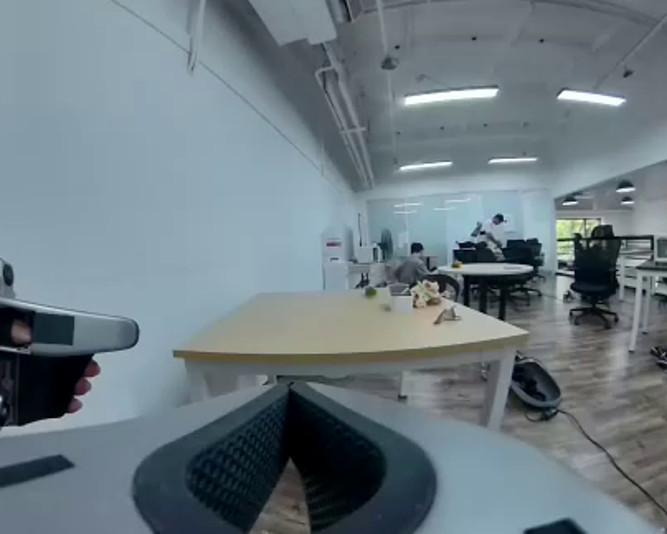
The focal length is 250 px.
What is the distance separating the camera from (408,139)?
18.225ft

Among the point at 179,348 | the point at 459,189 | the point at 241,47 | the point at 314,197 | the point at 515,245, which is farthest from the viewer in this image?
the point at 459,189

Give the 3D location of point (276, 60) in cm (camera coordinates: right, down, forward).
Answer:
(-53.8, -226.7, 221.1)

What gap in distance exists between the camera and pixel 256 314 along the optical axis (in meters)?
1.049

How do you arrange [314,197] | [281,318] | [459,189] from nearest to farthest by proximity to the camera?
[281,318] → [314,197] → [459,189]

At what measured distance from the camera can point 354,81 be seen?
3.607 m

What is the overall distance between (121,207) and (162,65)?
77.5 centimetres

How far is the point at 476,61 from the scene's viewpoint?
2.996m

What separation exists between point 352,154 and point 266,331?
4.362m

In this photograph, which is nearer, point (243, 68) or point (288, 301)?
point (288, 301)

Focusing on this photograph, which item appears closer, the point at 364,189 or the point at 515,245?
the point at 515,245

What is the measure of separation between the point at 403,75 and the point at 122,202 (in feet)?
14.514

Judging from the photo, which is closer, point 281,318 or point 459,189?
point 281,318

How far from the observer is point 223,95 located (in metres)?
1.311

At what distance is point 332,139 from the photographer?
460.6 cm

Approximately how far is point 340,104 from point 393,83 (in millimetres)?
1577

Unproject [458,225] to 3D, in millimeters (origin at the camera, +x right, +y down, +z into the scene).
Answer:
(2827, -910, 5464)

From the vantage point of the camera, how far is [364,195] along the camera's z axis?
19.502 feet

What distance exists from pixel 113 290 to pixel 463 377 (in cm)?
227.7

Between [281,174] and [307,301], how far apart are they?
1.375 metres

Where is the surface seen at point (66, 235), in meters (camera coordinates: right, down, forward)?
(-0.797, -0.095, 0.495)

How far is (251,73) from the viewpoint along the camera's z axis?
168.1 cm

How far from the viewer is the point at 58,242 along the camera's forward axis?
18.43 inches
